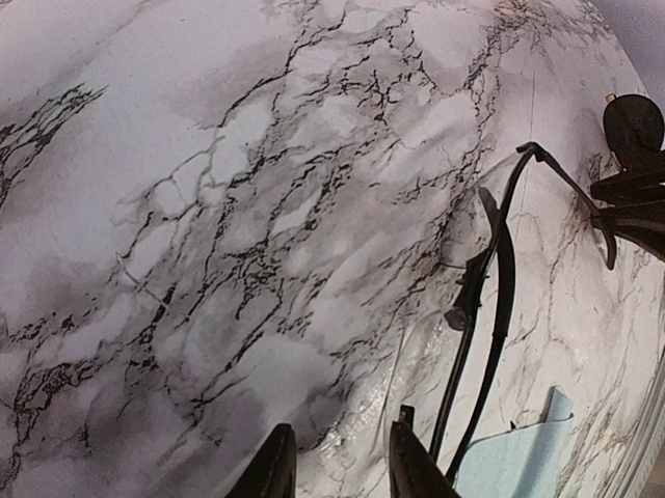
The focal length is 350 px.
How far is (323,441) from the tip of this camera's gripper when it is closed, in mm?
20

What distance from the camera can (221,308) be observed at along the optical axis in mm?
103

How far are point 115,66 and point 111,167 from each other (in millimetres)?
40

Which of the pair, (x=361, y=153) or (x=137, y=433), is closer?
(x=137, y=433)

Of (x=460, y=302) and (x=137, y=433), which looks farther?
(x=460, y=302)

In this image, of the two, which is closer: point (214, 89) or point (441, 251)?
point (214, 89)

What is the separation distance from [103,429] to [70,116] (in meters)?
0.103

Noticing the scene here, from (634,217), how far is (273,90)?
0.645 feet

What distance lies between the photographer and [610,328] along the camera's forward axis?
188 millimetres

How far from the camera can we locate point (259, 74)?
116mm

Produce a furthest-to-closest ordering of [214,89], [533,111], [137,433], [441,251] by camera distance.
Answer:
1. [533,111]
2. [441,251]
3. [214,89]
4. [137,433]

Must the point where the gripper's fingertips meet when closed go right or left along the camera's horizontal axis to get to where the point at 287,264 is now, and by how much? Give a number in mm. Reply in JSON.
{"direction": "left", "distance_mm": 18}

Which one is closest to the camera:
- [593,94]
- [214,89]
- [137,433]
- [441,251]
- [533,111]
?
[137,433]

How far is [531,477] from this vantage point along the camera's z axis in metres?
0.142

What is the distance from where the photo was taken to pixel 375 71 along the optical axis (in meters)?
0.136

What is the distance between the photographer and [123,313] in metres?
0.091

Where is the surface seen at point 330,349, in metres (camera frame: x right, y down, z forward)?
(-0.003, 0.031, 0.114)

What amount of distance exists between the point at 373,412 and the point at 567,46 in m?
0.322

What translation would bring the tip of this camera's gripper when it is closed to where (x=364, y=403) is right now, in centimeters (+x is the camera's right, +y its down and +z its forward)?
(0.8, -0.1, 2.3)

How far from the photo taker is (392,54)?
14.1cm

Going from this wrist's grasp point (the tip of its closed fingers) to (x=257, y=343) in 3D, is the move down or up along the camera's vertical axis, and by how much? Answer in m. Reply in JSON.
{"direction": "up", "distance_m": 0.026}

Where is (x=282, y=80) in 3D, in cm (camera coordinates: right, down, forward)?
(-2.1, -6.6, 11.9)

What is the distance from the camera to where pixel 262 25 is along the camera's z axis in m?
0.118

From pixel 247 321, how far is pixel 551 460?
174mm

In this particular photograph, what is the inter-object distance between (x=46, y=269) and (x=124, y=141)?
48 mm

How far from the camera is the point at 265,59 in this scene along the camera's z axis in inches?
4.62

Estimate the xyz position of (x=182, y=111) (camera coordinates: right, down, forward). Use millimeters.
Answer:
(-53, -49, 104)
